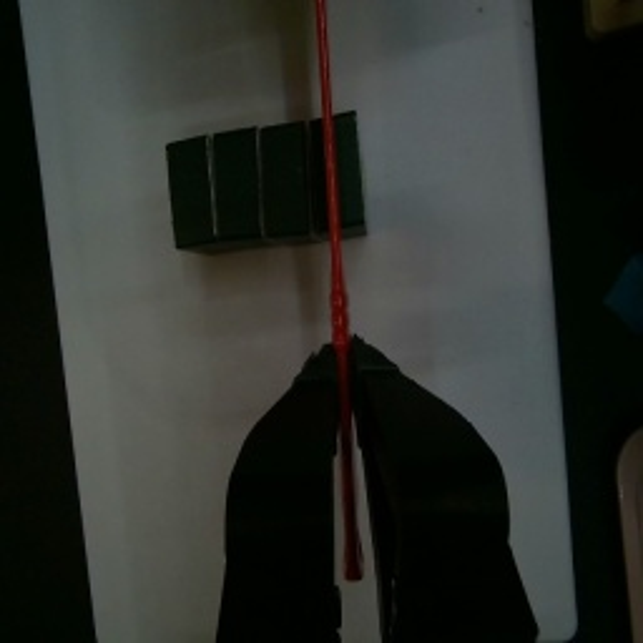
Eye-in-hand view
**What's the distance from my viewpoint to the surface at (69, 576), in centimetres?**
Estimated at 24.7 cm.

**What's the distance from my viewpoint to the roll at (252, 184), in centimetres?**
Estimated at 16.9 cm.

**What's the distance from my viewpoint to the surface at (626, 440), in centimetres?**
Estimated at 18.9 cm.

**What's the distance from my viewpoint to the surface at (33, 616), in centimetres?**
Estimated at 25.2 cm.

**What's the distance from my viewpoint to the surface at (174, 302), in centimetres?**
Estimated at 22.5 cm.

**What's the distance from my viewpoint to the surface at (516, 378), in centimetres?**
Estimated at 19.6 cm.

